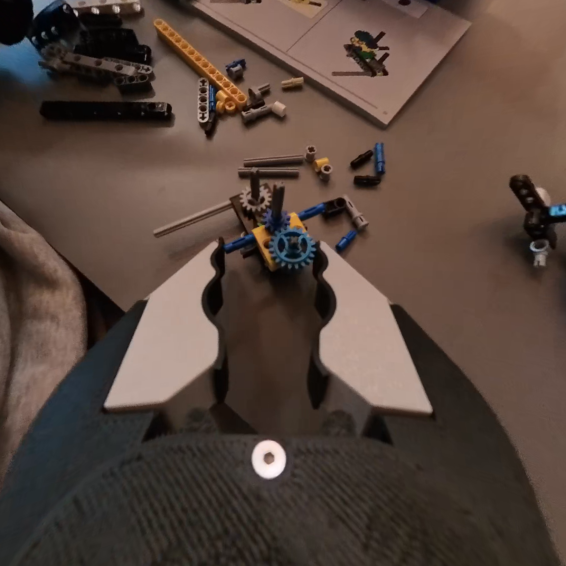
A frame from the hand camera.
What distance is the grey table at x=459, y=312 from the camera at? 16.5 cm
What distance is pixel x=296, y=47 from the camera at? 20.1 cm
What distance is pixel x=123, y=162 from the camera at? 17.5 cm
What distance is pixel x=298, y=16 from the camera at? 20.8 cm
